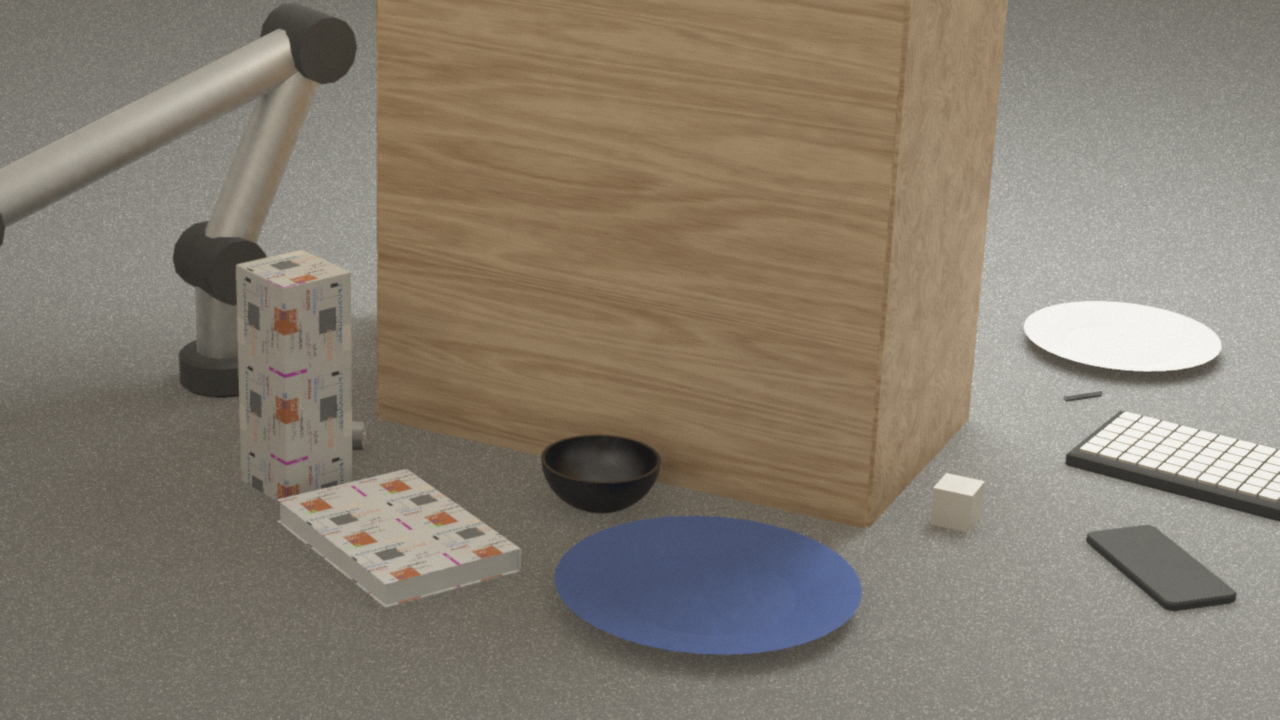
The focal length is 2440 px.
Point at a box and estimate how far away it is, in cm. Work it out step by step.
Location: (294, 374)
Opposite edges: (293, 252), (295, 494)
Span in the image = sqrt((295 - 293)^2 + (494 - 252)^2) = 242 px
Physical span ≈ 20.9 cm
Distance = focal length * physical span / span in the image = 2440 * 20.9 / 242 = 210.7 cm
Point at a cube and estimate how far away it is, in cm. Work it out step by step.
Location: (957, 502)
Opposite edges: (951, 528), (962, 477)
Span in the image = sqrt((962 - 951)^2 + (528 - 477)^2) = 52 px
Physical span ≈ 4.6 cm
Distance = focal length * physical span / span in the image = 2440 * 4.6 / 52 = 215.8 cm
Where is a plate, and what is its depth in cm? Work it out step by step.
Location: (708, 585)
Opposite edges: (555, 579), (861, 590)
Span in the image = sqrt((861 - 555)^2 + (590 - 579)^2) = 306 px
Physical span ≈ 24.7 cm
Distance = focal length * physical span / span in the image = 2440 * 24.7 / 306 = 197.0 cm
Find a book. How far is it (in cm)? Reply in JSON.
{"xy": [398, 537], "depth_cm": 201.5}
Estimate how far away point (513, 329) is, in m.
2.204
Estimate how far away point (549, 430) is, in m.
2.222
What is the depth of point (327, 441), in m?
2.118
